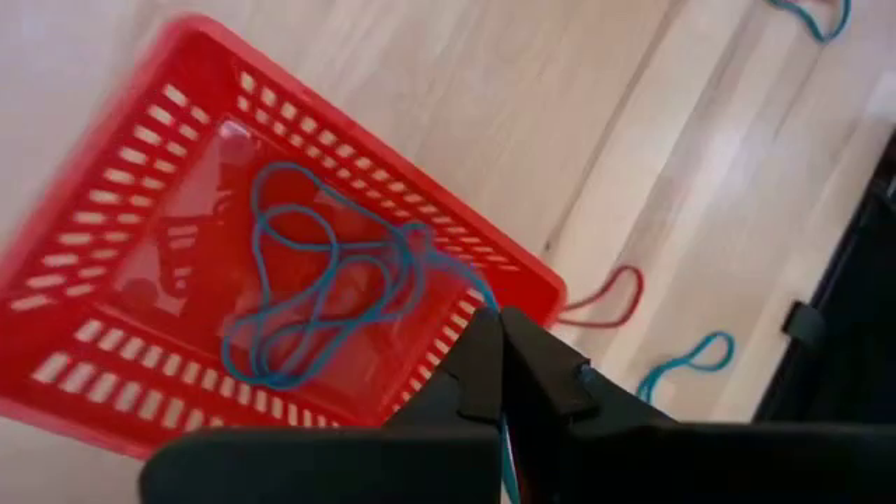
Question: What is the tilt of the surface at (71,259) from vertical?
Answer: 11 deg

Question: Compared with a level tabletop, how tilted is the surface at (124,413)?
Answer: 81 deg

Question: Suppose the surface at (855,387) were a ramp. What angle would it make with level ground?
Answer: 8 deg

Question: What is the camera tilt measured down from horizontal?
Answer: 65 deg

